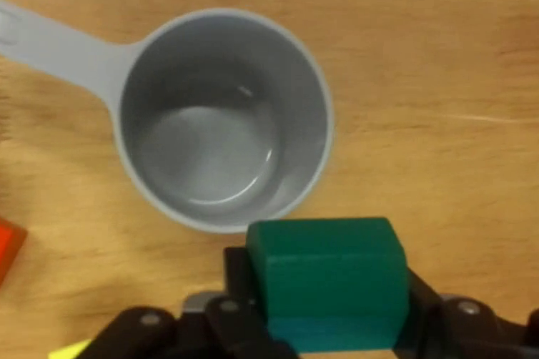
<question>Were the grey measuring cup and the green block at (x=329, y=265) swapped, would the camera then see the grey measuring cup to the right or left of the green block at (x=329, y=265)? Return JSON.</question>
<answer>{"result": "right"}</answer>
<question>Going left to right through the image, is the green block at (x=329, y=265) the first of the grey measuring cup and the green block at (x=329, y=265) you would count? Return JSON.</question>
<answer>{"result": "no"}</answer>
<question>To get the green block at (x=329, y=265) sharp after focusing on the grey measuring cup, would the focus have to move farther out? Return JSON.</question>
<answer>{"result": "no"}</answer>
